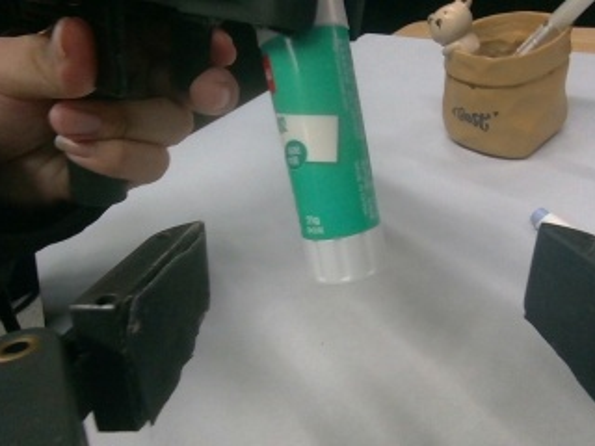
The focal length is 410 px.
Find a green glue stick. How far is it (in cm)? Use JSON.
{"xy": [309, 69], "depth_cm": 10.6}
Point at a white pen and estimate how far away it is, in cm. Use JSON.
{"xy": [540, 36], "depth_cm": 25.2}
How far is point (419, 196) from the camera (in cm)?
28.8
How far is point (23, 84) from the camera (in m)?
0.157
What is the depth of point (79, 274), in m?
0.348
